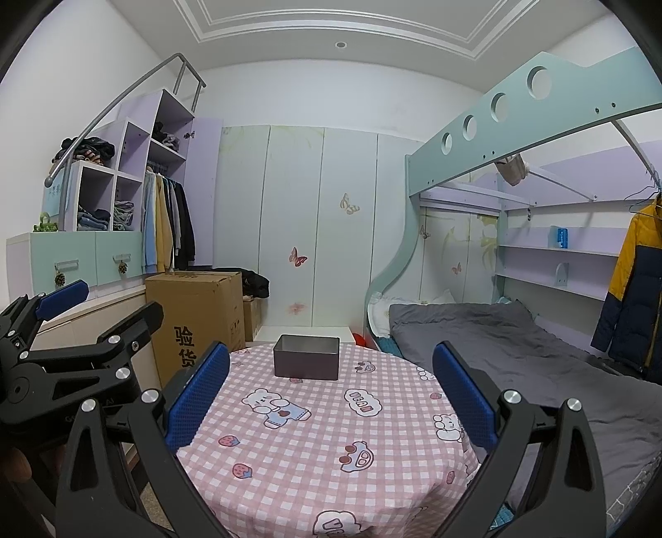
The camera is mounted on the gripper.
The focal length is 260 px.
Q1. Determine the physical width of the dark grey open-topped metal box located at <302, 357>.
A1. approximately 139 mm

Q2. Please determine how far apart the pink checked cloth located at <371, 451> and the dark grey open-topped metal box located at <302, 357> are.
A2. approximately 258 mm

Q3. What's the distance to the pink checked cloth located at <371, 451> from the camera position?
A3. approximately 304 mm

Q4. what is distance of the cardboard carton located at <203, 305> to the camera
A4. approximately 1026 mm

